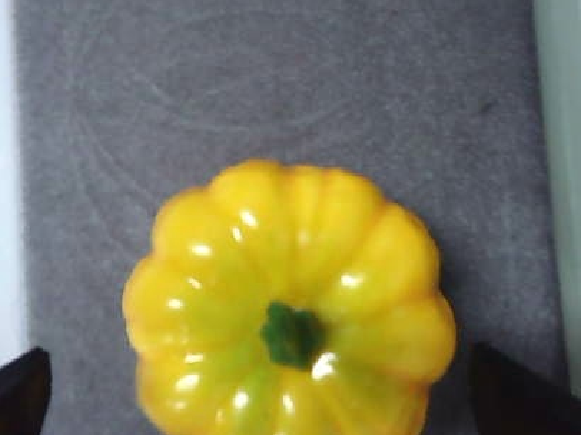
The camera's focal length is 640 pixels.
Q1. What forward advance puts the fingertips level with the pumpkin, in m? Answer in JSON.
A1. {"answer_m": 0.015}

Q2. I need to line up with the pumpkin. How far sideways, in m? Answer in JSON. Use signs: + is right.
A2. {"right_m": 0.006}

